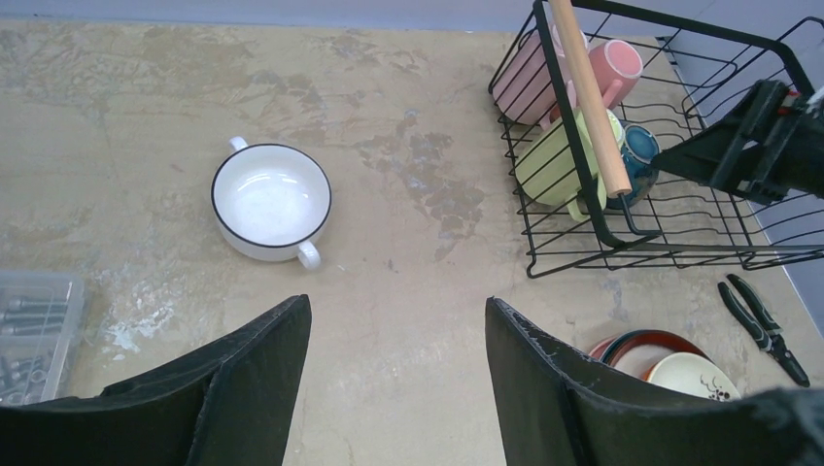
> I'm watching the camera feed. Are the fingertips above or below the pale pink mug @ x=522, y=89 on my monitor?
In the picture, the fingertips are below the pale pink mug @ x=522, y=89.
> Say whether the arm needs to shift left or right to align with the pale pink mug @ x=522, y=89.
I'm going with right.
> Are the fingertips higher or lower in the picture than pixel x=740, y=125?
The fingertips are lower in the picture.
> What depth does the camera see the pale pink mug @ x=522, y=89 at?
489 mm from the camera.
